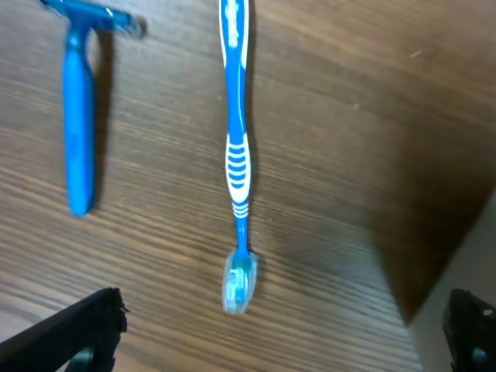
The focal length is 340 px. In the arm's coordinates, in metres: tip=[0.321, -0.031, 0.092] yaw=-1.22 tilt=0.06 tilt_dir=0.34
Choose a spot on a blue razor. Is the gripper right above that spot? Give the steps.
Blue razor: at (89, 16)
Going straight down, the gripper lands at: (284, 177)
Error right in the picture ~ -0.087 m
Error up in the picture ~ 0.081 m
Picture right, in the arm's axes = (cos(yaw), sin(yaw)) = (cos(-1.22), sin(-1.22)) = (0.344, -0.939)
Picture up, in the arm's axes = (-sin(yaw), cos(yaw)) = (0.939, 0.344)
Move = error right * picture right + error up * picture up = -0.087 * (0.344, -0.939) + 0.081 * (0.939, 0.344) = (0.046, 0.110) m
Goal = tip + move = (0.321, -0.031) + (0.046, 0.110) = (0.367, 0.079) m
Distance to move = sqrt(0.046**2 + 0.110**2) = 0.119 m
Lined up (within 0.02 m)? 0.119 >= 0.02, so no
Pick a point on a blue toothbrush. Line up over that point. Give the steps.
Blue toothbrush: at (240, 275)
Going straight down, the gripper lands at: (284, 177)
Error right in the picture ~ -0.026 m
Error up in the picture ~ -0.056 m
Picture right, in the arm's axes = (cos(yaw), sin(yaw)) = (cos(-1.22), sin(-1.22)) = (0.344, -0.939)
Picture up, in the arm's axes = (-sin(yaw), cos(yaw)) = (0.939, 0.344)
Move = error right * picture right + error up * picture up = -0.026 * (0.344, -0.939) + (-0.056) * (0.939, 0.344) = (-0.062, 0.005) m
Goal = tip + move = (0.321, -0.031) + (-0.062, 0.005) = (0.259, -0.026) m
Distance to move = sqrt((-0.062)**2 + 0.005**2) = 0.062 m
Lined up already (within 0.02 m)? 0.062 >= 0.02, so no
